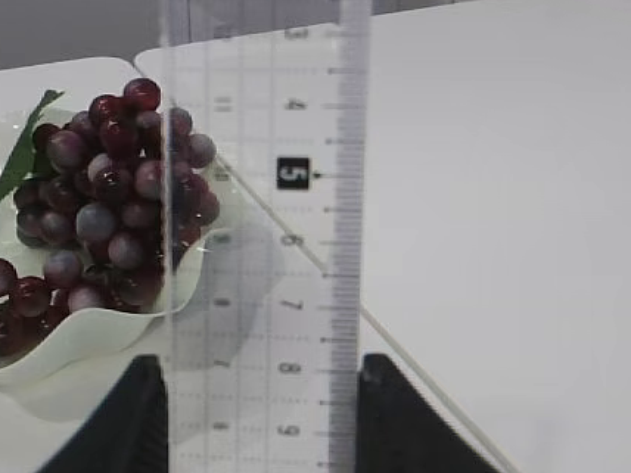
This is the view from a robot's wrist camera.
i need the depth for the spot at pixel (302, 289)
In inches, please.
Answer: 4.6
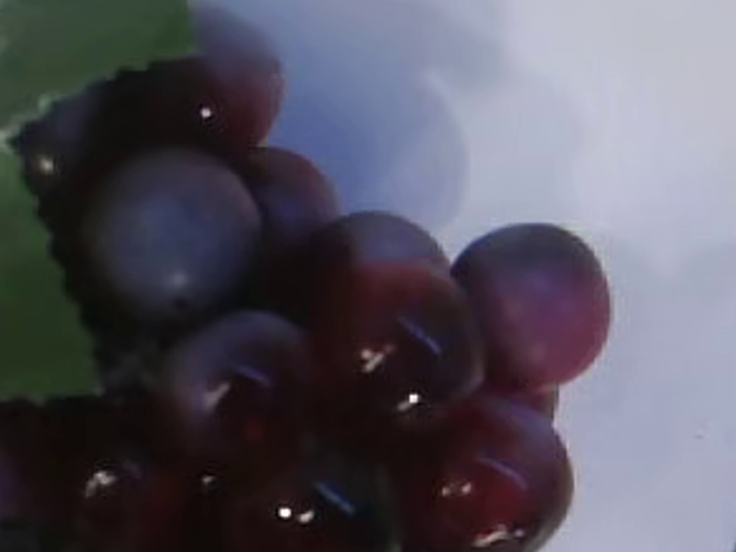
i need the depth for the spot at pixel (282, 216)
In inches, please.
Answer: 5.6
